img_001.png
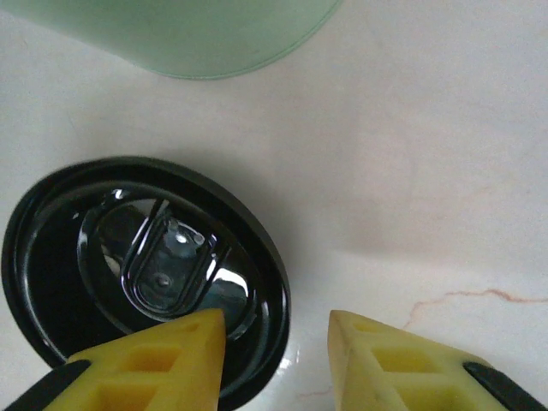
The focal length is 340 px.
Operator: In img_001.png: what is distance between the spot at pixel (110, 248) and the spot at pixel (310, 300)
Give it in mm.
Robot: 72 mm
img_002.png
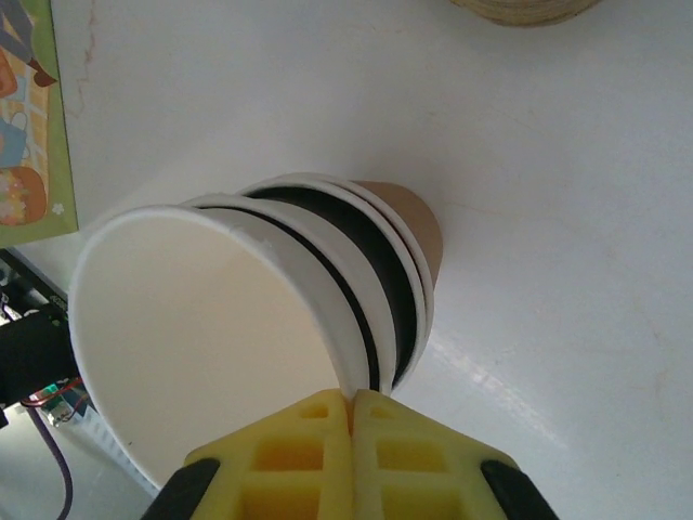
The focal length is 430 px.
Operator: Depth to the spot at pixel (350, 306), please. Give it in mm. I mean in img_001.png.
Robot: 118 mm
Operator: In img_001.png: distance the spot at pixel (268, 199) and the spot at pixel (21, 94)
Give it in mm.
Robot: 93 mm
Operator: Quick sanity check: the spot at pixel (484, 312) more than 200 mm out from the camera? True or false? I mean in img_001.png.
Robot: false
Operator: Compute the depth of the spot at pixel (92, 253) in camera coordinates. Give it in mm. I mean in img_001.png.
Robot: 117 mm
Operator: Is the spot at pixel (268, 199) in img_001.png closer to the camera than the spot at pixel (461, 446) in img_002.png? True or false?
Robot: false
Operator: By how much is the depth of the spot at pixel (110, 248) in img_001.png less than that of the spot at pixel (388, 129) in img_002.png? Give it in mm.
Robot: 104 mm
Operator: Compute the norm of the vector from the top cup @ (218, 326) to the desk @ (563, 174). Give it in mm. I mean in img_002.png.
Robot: 165 mm
